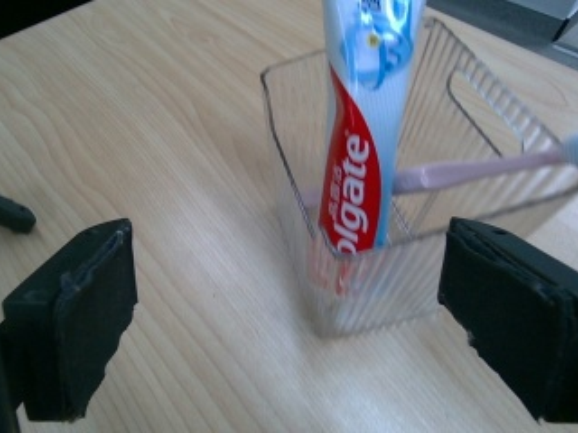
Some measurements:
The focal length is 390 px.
<question>What is the distance between the camera and the toothbrush at (506, 163)? Use a full sentence.</question>
<answer>The estimated depth of the toothbrush at (506, 163) from the camera is 15.7 centimeters.</answer>
<question>Is the separation between the toothpaste tube at (363, 152) and the camera under 10 centimeters? Return a boolean.</question>
<answer>false</answer>
<question>The spot at pixel (237, 56) vs the spot at pixel (55, 405): is the first one nearer the camera? Return a boolean.</question>
<answer>false</answer>
<question>Depth of the spot at pixel (31, 87) from the viewer? Use a full sentence.</question>
<answer>The range from the camera to the spot at pixel (31, 87) is 35.4 centimeters.</answer>
<question>Which has more distance from the camera: the spot at pixel (268, 258) or the spot at pixel (96, 338)? Use a full sentence.</question>
<answer>Seen from the camera, of the spot at pixel (96, 338) and the spot at pixel (268, 258) the further one is the spot at pixel (268, 258).</answer>
